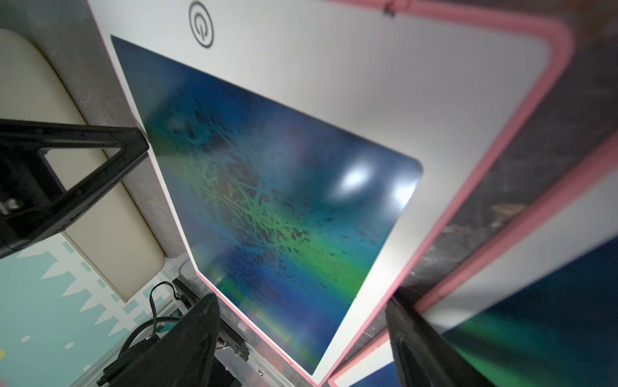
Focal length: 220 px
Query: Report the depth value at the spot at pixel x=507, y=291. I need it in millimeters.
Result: 64 millimeters.
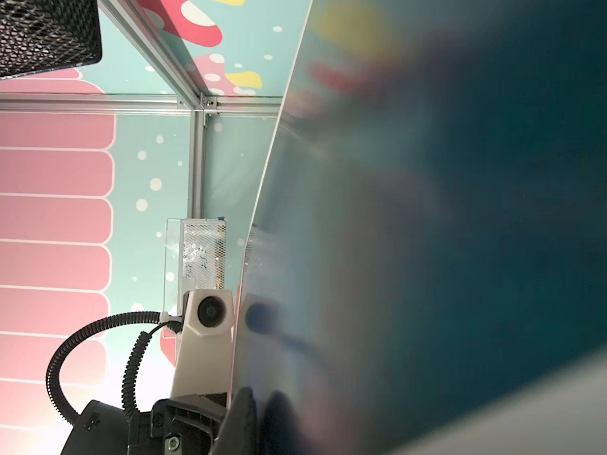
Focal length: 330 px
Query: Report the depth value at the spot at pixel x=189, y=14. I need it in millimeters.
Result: 452 millimeters.
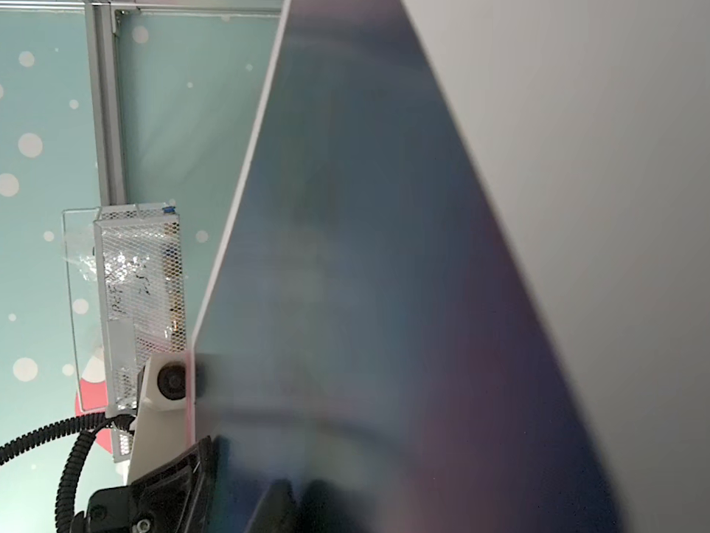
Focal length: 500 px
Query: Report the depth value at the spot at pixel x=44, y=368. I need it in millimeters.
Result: 667 millimeters.
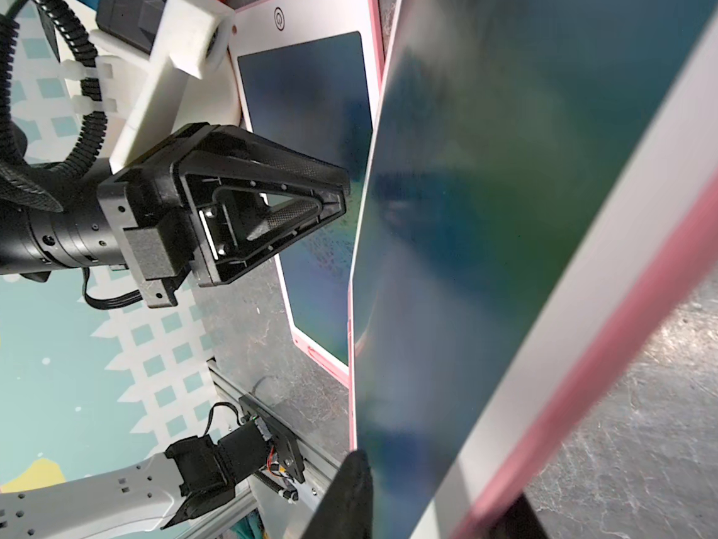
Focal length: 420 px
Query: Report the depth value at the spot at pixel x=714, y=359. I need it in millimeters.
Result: 131 millimeters.
